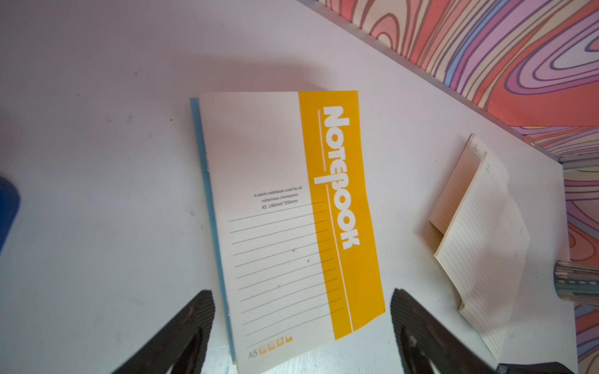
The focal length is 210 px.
[request] Estimate the sideways and vertical offset of the notebook at (279, 144) from the gripper's line of sight.
(A) left 0.019 m and up 0.032 m
(B) left 0.019 m and down 0.032 m
[reply] A
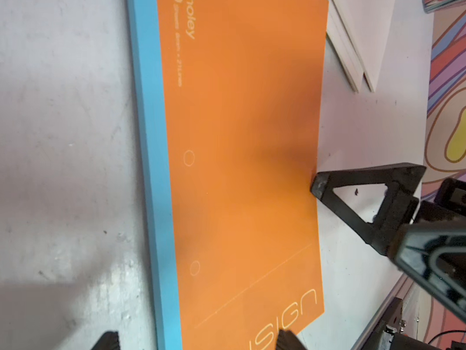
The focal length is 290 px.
[request] Estimate the sideways and vertical offset of the notebook at (227, 29) from the gripper's line of sight.
(A) right 0.015 m and up 0.085 m
(B) right 0.015 m and down 0.085 m
[reply] A
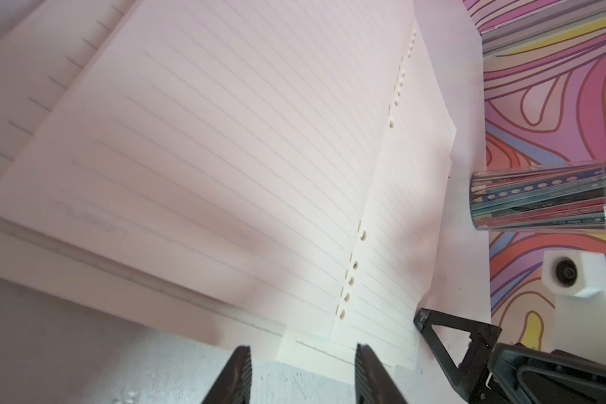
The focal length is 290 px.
[request] Estimate the sideways and vertical offset of the notebook at (235, 157) from the gripper's line of sight.
(A) right 0.028 m and down 0.049 m
(B) left 0.028 m and up 0.049 m
(C) left 0.028 m and down 0.049 m
(D) right 0.028 m and up 0.049 m
[reply] B
